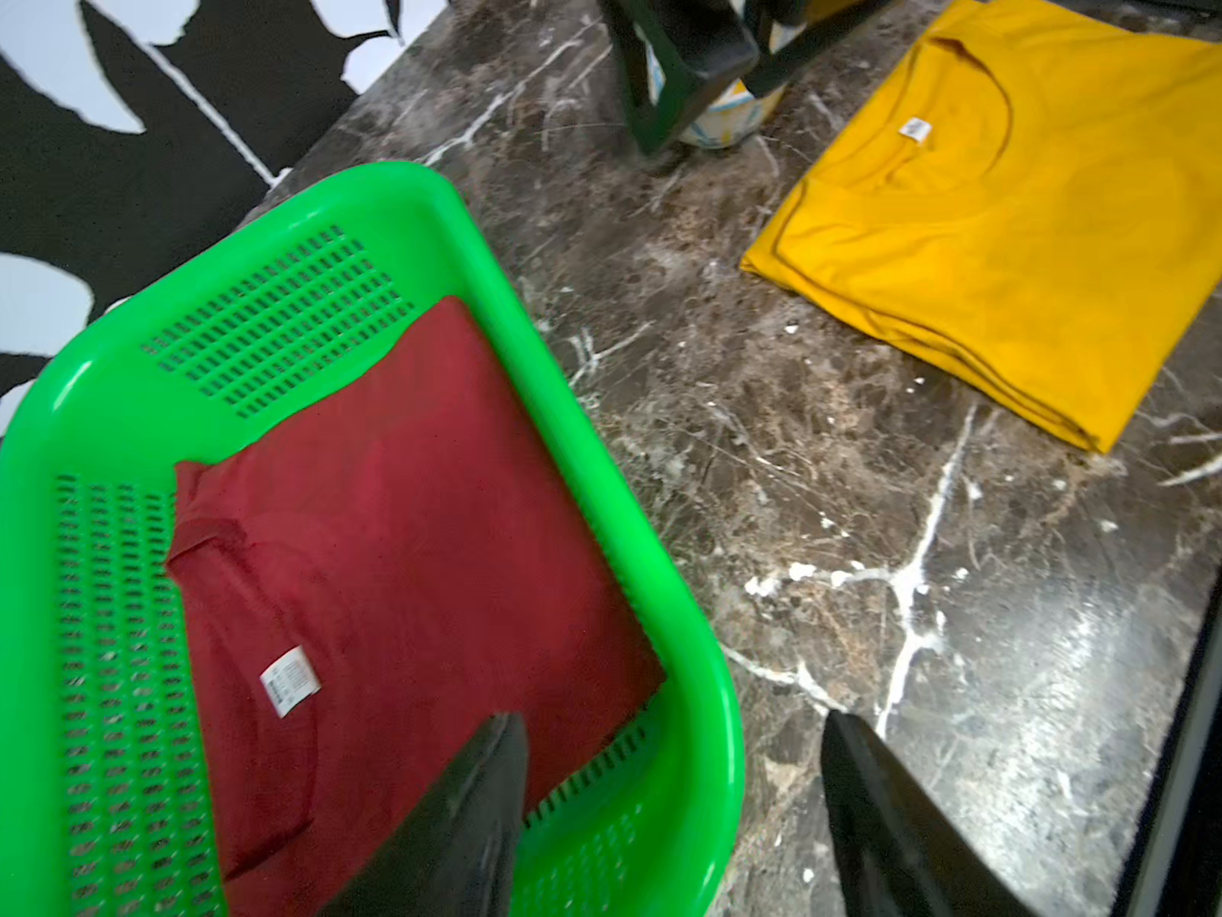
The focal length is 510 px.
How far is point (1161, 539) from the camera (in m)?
0.248
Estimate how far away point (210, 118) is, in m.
0.417
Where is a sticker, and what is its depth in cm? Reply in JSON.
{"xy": [289, 679], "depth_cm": 26.6}
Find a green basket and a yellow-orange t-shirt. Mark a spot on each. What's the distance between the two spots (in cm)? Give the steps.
Green basket: pixel (269, 322), depth ≈ 31.3 cm
Yellow-orange t-shirt: pixel (1028, 243), depth ≈ 30.6 cm
Difference across the image ≈ 45.9 cm
Depth difference = 31.3 - 30.6 = 0.7 cm
Distance = √(difference across the image² + depth difference²) = √(45.9² + 0.7²) = 45.9 cm
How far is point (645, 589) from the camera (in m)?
0.186
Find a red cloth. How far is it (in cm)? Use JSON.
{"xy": [386, 539], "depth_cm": 29.3}
